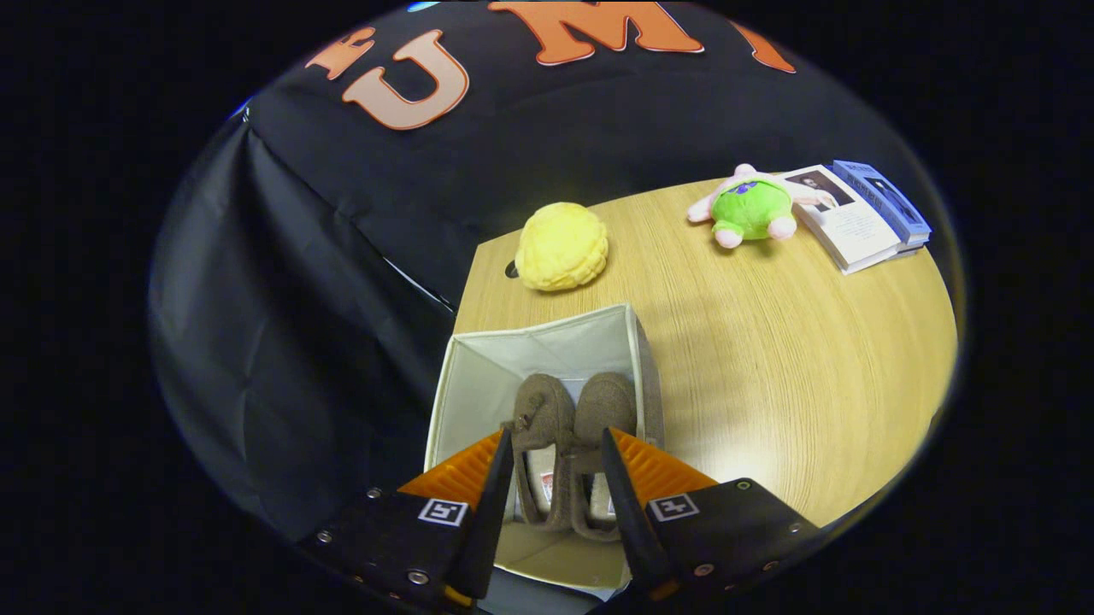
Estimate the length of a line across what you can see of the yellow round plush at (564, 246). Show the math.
Physical size: about 13.6 cm
Edges: (518, 246), (607, 246)
Size in the image = 607 - 518 = 89 px
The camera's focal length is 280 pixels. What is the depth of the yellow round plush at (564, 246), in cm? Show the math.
Distance = focal length * physical size / size in the image = 280 * 13.6 / 89 = 42.8 cm
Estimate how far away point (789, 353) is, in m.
0.261
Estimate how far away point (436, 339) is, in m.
0.890
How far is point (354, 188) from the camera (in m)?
0.554
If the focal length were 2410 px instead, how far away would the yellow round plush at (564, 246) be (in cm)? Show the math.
Distance = focal length * physical size / size in the image = 2410 * 13.6 / 89 = 368.3 cm
